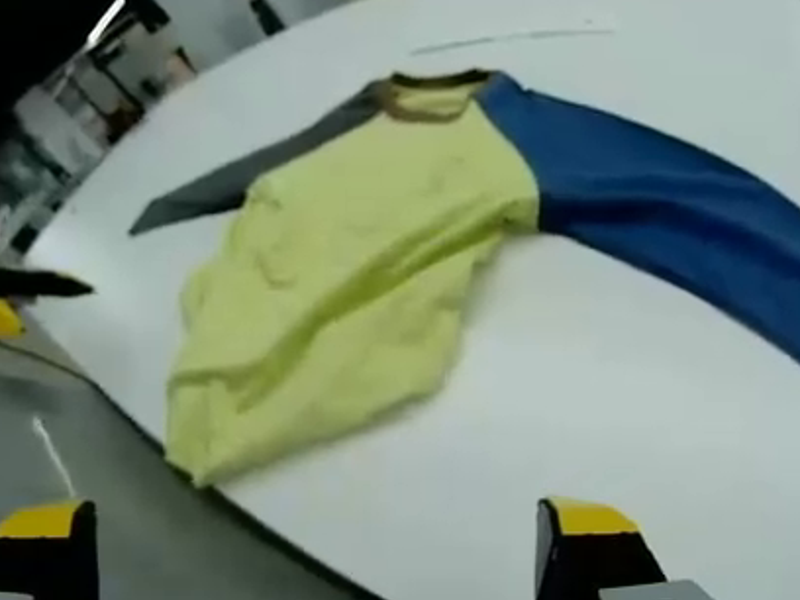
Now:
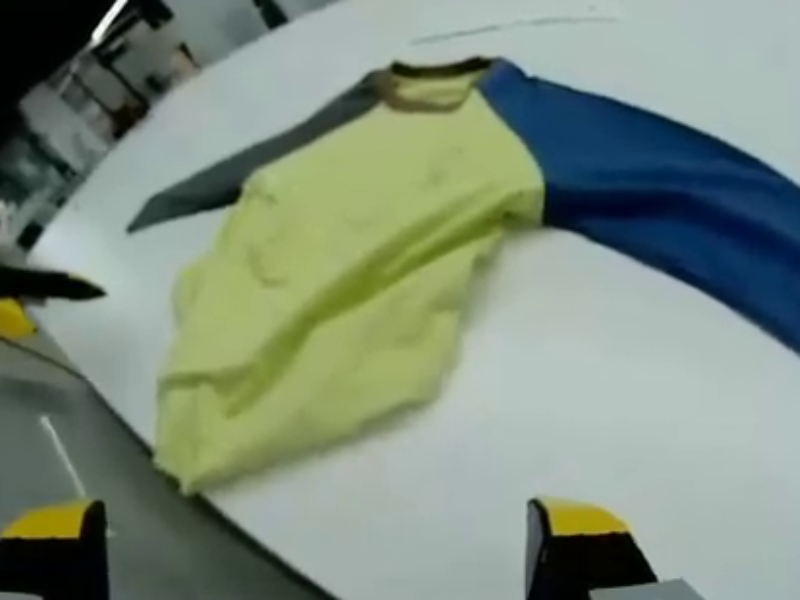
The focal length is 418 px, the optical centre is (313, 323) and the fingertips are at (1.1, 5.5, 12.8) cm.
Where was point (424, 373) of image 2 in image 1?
[428, 369]
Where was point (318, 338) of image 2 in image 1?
[327, 335]
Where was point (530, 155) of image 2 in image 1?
[526, 166]
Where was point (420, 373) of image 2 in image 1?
[424, 369]
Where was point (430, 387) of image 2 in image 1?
[433, 382]
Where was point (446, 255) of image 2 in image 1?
[446, 259]
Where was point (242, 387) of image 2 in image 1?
[253, 383]
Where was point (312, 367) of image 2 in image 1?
[322, 363]
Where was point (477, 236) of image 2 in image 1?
[476, 241]
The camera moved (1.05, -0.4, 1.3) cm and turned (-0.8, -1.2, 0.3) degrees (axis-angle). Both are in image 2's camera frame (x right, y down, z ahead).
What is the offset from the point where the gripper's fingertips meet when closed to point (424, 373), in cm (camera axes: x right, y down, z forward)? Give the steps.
In image 1: (428, 369)
Lens distortion: small
Without the rotation = (428, 369) rotated by (0.8, 1.2, -0.3) degrees = (438, 363)
Disparity in x = 438 − 424 = 14 px
Pixels from centre = 438 − 313 = 125 px
Depth = (focal length × move right − pixels from centre × move ahead) / disparity = (418 × 1.05 − 125 × 1.3) / 14 = (438.9 − 162.5) / 14 = 276.4 / 14 = 19.7 cm
Right of the camera = (x − centre x) × depth / focal length = (424 − 313) × 19.7 / 418 = 5.2 cm
Down from the camera = (y − centre y) × depth / focal length = (373 − 323) × 19.7 / 418 = 2.4 cm
Offset = (right, down, depth) − fingertips = (5.2, 2.4, 19.7) − (1.1, 5.5, 12.8) = (4.1, -3.1, 6.9) cm
Between the fingers? no
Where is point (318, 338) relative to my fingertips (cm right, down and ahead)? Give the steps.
In image 1: (327, 335)
Lens distortion: small
Without the rotation = (327, 335) rotated by (0.8, 1.2, -0.3) degrees = (336, 329)
Disparity in x = 336 − 318 = 18 px
Pixels from centre = 336 − 313 = 23 px
Depth = (focal length × move right − pixels from centre × move ahead) / disparity = (418 × 1.05 − 23 × 1.3) / 18 = (438.9 − 29.9) / 18 = 409 / 18 = 22.7 cm
Right of the camera = (x − centre x) × depth / focal length = (318 − 313) × 22.7 / 418 = 0.3 cm
Down from the camera = (y − centre y) × depth / focal length = (338 − 323) × 22.7 / 418 = 0.8 cm
Offset = (right, down, depth) − fingertips = (0.3, 0.8, 22.7) − (1.1, 5.5, 12.8) = (-0.8, -4.7, 9.9) cm
Between the fingers? no
